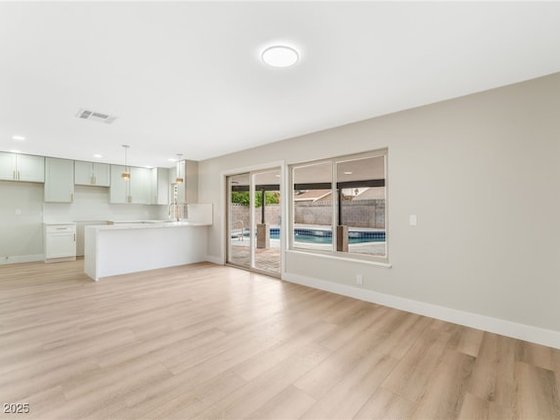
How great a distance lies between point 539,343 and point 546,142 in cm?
188

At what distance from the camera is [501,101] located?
104 inches

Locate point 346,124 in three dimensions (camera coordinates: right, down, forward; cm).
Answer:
(98, -127, 390)

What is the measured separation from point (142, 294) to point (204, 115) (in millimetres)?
2765

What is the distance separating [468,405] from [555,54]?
276cm

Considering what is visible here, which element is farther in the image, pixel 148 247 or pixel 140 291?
pixel 148 247

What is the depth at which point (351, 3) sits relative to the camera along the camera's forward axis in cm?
164

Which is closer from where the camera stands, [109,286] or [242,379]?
[242,379]

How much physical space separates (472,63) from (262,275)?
4406 millimetres

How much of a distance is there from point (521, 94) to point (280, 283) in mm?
3993

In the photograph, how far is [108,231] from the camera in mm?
5191

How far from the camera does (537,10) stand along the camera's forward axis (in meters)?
1.65

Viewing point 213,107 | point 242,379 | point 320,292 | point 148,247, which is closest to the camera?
point 242,379

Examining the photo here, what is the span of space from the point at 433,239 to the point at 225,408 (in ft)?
8.94

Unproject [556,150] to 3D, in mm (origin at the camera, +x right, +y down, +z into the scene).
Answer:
(2539, -544, 2358)

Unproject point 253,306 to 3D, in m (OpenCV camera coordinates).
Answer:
(-0.34, 1.27, 3.51)

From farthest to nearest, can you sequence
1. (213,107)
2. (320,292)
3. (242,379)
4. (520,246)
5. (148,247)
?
1. (148,247)
2. (320,292)
3. (213,107)
4. (520,246)
5. (242,379)

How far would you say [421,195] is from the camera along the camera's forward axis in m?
3.20

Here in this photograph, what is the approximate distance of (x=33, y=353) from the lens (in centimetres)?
241

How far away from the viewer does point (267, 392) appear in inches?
73.0

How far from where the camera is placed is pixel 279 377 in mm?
2025

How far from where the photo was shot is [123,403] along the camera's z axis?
1769 mm

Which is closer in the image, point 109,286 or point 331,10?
point 331,10
